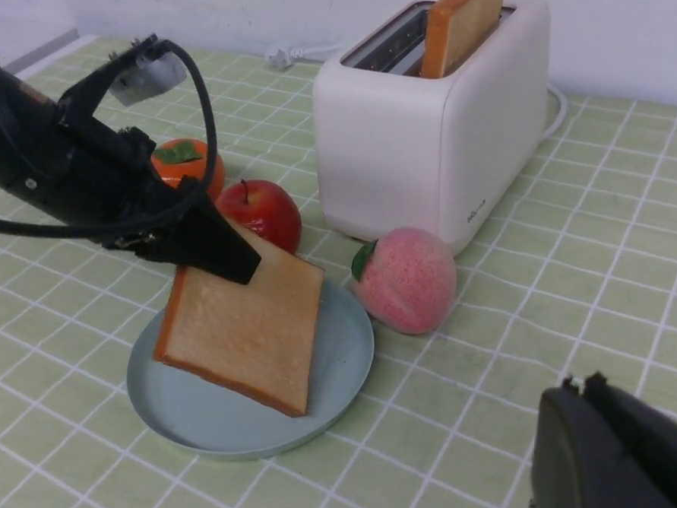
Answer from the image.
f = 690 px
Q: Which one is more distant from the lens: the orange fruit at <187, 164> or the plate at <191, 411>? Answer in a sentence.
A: Given the orange fruit at <187, 164> and the plate at <191, 411>, the farther one from the lens is the orange fruit.
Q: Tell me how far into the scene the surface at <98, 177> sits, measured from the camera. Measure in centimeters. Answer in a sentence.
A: The surface at <98, 177> sits 38.3 cm from the camera.
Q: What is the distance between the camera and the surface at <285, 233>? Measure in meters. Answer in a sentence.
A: In camera coordinates, the surface at <285, 233> has a depth of 0.571 m.
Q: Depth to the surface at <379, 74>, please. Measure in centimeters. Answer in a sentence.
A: The depth of the surface at <379, 74> is 51.0 cm.
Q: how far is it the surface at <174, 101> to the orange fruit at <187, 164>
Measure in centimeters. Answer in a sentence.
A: The 3D distance between the surface at <174, 101> and the orange fruit at <187, 164> comes to 30.7 cm.
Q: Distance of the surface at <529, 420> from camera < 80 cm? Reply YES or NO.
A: YES
